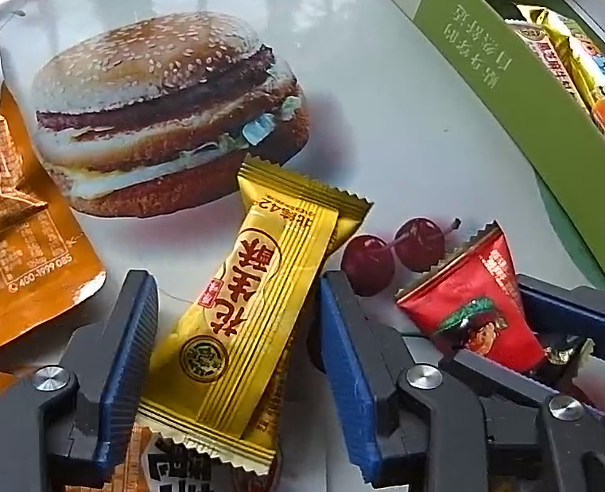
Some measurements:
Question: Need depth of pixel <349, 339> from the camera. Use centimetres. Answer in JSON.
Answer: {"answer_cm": 9.7}

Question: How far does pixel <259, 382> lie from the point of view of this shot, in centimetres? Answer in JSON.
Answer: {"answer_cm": 10.6}

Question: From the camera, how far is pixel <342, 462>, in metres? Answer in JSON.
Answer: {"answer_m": 0.126}

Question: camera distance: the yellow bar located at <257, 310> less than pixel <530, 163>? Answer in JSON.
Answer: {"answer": true}

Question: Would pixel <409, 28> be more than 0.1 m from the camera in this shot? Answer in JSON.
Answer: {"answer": true}

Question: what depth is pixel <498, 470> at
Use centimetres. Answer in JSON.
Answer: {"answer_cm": 7.6}

